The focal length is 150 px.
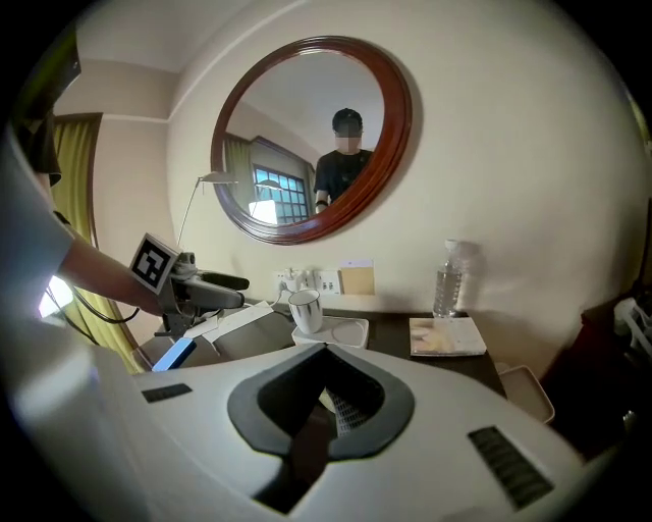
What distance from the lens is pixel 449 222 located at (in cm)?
32.5

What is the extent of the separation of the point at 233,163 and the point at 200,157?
344 mm

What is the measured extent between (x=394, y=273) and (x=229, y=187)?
724mm

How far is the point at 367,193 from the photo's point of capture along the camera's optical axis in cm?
35.9

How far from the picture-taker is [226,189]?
55.3cm

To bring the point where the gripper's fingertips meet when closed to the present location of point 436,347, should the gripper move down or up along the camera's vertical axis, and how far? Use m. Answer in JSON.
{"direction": "down", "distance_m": 0.130}

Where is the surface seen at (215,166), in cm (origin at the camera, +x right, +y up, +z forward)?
(-50.8, 44.0, 53.2)

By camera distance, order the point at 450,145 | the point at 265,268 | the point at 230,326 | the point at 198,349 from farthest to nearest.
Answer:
the point at 265,268 → the point at 230,326 → the point at 198,349 → the point at 450,145

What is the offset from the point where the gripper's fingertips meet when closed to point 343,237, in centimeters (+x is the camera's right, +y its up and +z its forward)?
(5.3, 13.3, 34.0)

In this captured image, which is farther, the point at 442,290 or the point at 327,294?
the point at 327,294

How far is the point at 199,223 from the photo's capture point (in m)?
0.729

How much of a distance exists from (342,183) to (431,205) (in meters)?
0.239

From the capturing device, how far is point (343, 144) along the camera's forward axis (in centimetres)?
35.6

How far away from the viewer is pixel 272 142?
0.430 meters

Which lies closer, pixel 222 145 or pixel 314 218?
pixel 314 218

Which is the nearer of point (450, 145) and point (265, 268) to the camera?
point (450, 145)

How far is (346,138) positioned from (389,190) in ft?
0.611

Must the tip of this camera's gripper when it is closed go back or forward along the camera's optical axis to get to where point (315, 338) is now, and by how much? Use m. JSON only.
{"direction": "forward", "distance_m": 0.241}

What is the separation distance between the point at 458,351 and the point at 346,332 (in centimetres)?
26.0

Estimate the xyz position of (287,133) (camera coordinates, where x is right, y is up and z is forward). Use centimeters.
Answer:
(-13.1, 42.5, 40.0)

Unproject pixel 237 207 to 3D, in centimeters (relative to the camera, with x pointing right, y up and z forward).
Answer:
(-36.8, 23.1, 55.3)

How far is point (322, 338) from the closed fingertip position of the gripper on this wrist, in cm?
27.0

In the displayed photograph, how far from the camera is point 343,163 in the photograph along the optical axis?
37.3 centimetres

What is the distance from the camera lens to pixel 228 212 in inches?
22.12

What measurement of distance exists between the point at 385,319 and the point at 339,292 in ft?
0.552

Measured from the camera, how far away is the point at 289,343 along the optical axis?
0.392 metres

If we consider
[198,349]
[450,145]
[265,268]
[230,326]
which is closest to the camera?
[450,145]
